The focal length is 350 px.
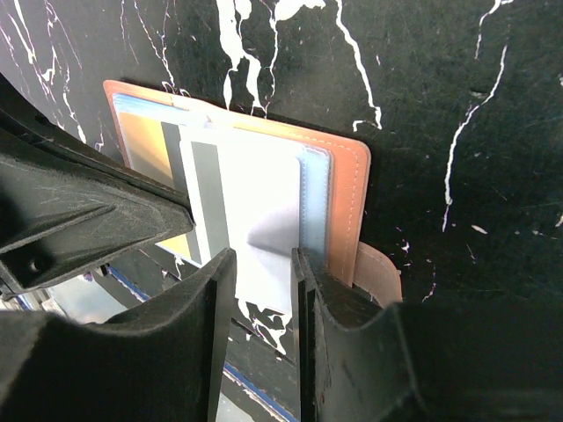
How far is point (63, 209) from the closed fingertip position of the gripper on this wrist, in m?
0.089

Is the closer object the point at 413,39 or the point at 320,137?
the point at 413,39

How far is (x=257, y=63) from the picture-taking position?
127 millimetres

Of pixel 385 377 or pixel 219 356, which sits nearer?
pixel 385 377

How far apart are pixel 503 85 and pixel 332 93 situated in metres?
0.049

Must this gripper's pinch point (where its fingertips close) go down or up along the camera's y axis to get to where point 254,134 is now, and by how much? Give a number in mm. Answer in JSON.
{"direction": "up", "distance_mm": 47}

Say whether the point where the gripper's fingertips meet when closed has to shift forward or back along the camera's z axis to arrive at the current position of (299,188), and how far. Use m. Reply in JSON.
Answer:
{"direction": "back", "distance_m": 0.019}

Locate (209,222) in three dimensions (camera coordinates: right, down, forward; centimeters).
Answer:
(-3.5, 0.4, 16.7)

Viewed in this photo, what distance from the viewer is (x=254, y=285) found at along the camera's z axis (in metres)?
0.177

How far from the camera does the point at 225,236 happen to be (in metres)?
0.167

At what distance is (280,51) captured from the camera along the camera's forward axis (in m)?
0.118

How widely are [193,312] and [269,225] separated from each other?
0.074 meters

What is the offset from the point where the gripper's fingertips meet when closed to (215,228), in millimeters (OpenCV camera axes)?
(-24, -10, 18)

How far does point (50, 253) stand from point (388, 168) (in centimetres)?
15.3

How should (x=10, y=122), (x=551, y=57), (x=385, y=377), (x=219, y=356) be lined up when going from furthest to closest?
(x=10, y=122), (x=219, y=356), (x=551, y=57), (x=385, y=377)

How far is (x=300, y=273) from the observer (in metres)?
0.113

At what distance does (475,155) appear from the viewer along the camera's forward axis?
0.311 feet

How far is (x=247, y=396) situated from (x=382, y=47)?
10.93 inches

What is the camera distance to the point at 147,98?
170 millimetres

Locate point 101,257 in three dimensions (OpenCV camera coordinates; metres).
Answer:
(-0.084, 0.020, 0.160)

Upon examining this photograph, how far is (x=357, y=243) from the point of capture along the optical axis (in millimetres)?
130

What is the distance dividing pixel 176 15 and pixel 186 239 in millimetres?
109

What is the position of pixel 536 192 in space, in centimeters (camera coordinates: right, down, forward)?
(6.7, -0.6, 9.0)

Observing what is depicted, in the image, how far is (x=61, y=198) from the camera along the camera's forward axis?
0.481 feet

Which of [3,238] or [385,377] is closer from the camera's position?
[385,377]

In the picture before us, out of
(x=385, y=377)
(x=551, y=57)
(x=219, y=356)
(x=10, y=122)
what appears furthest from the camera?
(x=10, y=122)

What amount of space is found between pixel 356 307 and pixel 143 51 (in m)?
0.155
